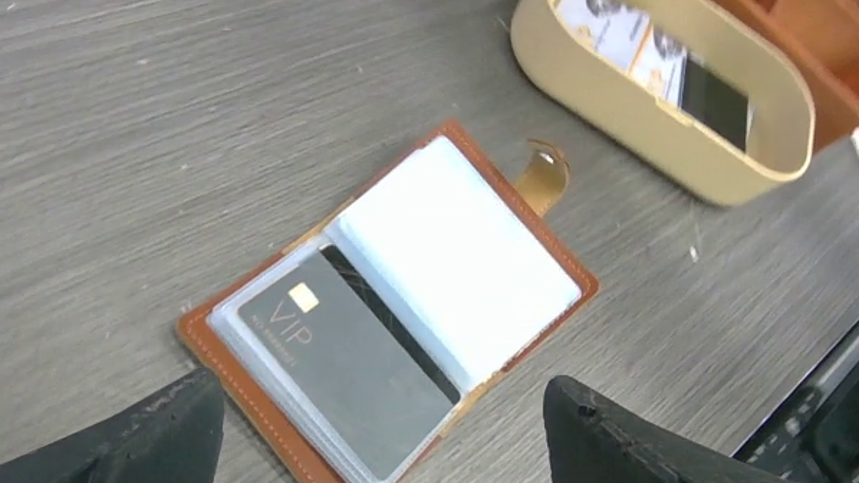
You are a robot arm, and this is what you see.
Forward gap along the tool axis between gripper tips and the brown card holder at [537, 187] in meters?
0.142 m
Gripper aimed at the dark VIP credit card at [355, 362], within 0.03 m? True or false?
false
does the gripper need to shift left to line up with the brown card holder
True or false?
false
